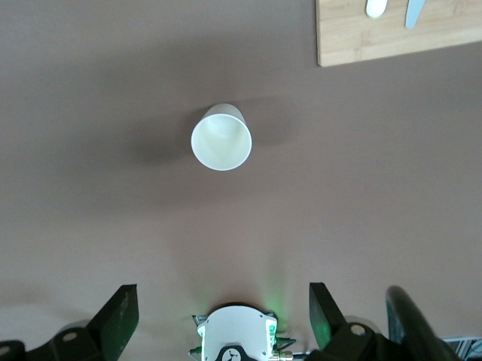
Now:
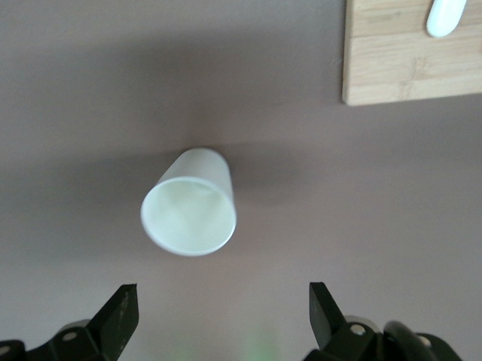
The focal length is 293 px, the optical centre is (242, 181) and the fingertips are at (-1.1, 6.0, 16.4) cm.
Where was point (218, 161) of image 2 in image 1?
[236, 110]
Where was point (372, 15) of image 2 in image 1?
[331, 5]
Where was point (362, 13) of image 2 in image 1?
[325, 4]
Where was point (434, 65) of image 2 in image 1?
[374, 36]
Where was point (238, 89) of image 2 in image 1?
[247, 61]
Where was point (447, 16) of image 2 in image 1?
[378, 3]
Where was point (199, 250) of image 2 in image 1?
[225, 167]
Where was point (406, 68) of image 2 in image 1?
[357, 39]
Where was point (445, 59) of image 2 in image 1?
[381, 32]
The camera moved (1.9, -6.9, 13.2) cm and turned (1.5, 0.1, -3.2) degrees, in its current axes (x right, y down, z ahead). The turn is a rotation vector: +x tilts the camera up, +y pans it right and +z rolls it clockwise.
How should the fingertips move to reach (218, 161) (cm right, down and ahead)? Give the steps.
Same point in image 1: (236, 110)
Lens distortion: small
With the camera's turn undone = (236, 110) rotated by (-1.5, -0.1, 3.2) degrees = (239, 118)
Shift in y = 118 - 161 = -43 px
Pixels from centre = 118 - 181 = -63 px
Depth = (focal length * move down - pixels from centre * move ahead) / shift = (293 * (-6.9) - (-63) * 13.2) / (-43) = (-2021.7 - (-831.6)) / (-43) = -1190.1 / (-43) = 27.7 cm
Right of the camera = (x - centre x) * depth / focal length = (218 - 242) * 27.7 / 293 = -2.3 cm
Down from the camera = (y - centre y) * depth / focal length = (161 - 181) * 27.7 / 293 = -1.9 cm
Offset = (right, down, depth) - fingertips = (-2.3, -1.9, 27.7) - (-1.1, 6.0, 16.4) = (-1.2, -7.9, 11.3) cm
Is that point where the fingertips would close? no
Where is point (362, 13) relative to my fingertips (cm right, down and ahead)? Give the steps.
Same point in image 1: (325, 4)
Lens distortion: small
With the camera's turn undone = (325, 4) rotated by (-1.5, -0.1, 3.2) degrees = (333, 19)
Shift in x = 333 - 362 = -29 px
Pixels from centre = 333 - 242 = 91 px
Depth = (focal length * move right - pixels from centre * move ahead) / shift = (293 * 1.9 - 91 * 13.2) / (-29) = (556.7 - 1201.2) / (-29) = -644.5 / (-29) = 22.2 cm
Right of the camera: about 9.2 cm
Down from the camera: about -13.0 cm
Offset = (right, down, depth) - fingertips = (9.2, -13.0, 22.2) - (-1.1, 6.0, 16.4) = (10.3, -19.0, 5.8) cm
Is that point where the fingertips would close? no
